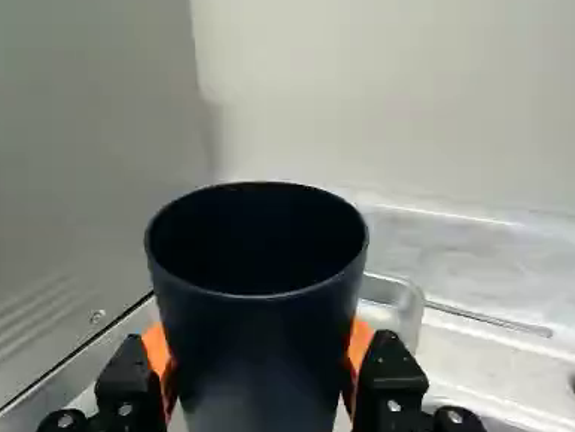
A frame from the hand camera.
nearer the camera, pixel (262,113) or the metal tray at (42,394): the metal tray at (42,394)
